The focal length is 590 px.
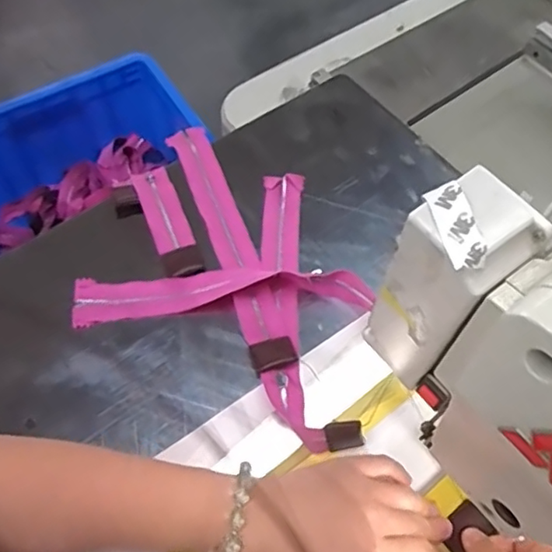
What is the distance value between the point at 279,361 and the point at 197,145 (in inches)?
10.08

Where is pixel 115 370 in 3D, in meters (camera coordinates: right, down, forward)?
(-0.128, 0.075, 0.472)

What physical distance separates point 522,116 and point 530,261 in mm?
438

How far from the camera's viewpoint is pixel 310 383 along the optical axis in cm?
46.3

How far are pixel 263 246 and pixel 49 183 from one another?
2.068ft

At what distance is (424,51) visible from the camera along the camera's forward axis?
0.688 meters

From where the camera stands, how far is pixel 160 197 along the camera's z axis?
0.550 m

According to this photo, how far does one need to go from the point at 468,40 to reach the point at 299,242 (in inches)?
14.23

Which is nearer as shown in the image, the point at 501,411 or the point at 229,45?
the point at 501,411

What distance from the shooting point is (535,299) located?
22.6cm

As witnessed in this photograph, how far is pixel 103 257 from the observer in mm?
519

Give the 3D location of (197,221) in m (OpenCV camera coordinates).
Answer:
(-0.070, -0.049, 0.533)

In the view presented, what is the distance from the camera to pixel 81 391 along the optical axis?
1.519ft

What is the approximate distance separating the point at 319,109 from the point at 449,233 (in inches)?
15.94

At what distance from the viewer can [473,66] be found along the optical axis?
67.7 centimetres

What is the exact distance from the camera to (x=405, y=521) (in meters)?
0.369

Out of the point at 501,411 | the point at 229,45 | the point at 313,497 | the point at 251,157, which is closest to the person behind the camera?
the point at 501,411

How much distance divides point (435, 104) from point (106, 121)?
1.866ft

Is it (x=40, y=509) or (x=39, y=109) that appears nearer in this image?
(x=40, y=509)

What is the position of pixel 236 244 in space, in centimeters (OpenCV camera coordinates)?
(-3.4, -2.8, 51.8)

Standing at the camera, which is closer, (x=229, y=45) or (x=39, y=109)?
(x=39, y=109)

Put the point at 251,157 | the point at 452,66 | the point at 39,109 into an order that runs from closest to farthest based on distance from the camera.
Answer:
the point at 251,157 → the point at 452,66 → the point at 39,109

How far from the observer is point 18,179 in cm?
97.8
